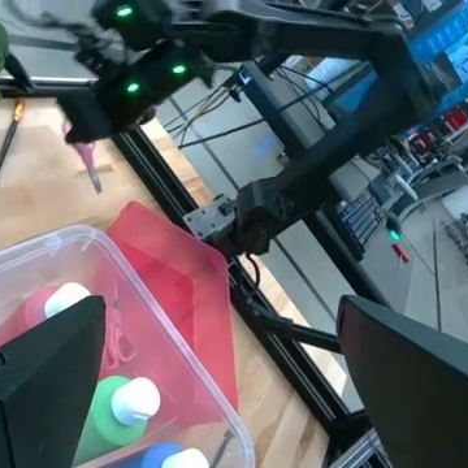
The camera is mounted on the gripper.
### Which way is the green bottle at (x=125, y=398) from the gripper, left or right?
Left.

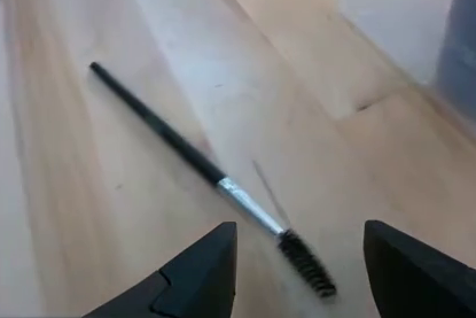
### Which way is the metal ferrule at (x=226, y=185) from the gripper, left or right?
Left.

